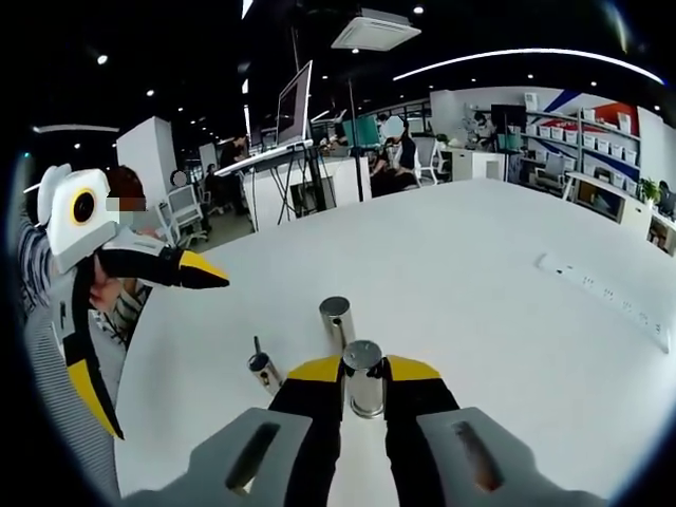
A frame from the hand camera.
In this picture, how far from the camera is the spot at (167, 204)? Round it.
Maybe 2.1m.
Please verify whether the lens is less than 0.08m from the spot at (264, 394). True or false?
False
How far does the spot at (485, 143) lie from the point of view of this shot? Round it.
Maybe 3.3m.
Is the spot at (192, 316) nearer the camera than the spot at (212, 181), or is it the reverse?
The spot at (192, 316) is in front.
